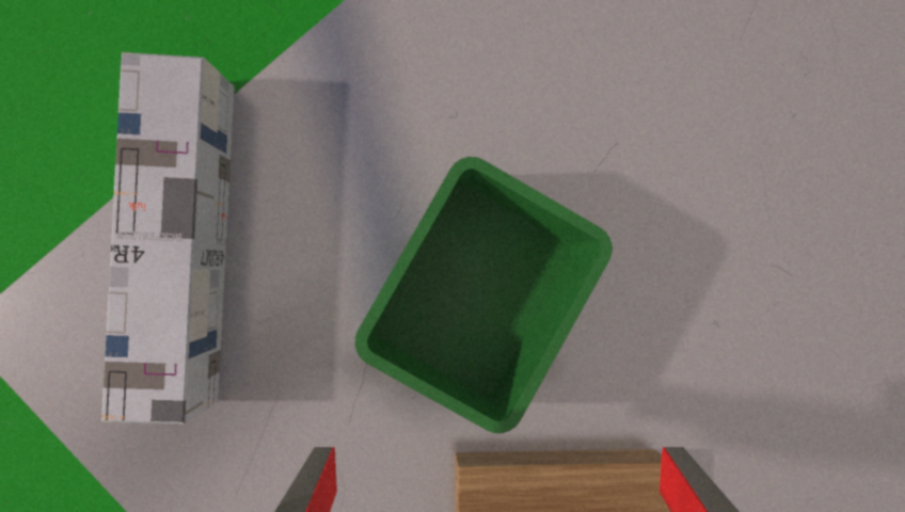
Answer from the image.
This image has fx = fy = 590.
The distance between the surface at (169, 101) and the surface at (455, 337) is 14 cm.
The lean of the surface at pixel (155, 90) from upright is 90 degrees.
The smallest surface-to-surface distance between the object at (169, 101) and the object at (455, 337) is 6 cm.
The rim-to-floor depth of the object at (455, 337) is 4 cm.
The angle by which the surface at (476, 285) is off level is 0 degrees.
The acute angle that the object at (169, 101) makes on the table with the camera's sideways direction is 87 degrees.
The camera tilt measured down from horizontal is 87 degrees.
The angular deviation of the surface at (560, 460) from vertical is 1 degree.
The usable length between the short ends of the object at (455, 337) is 7 cm.
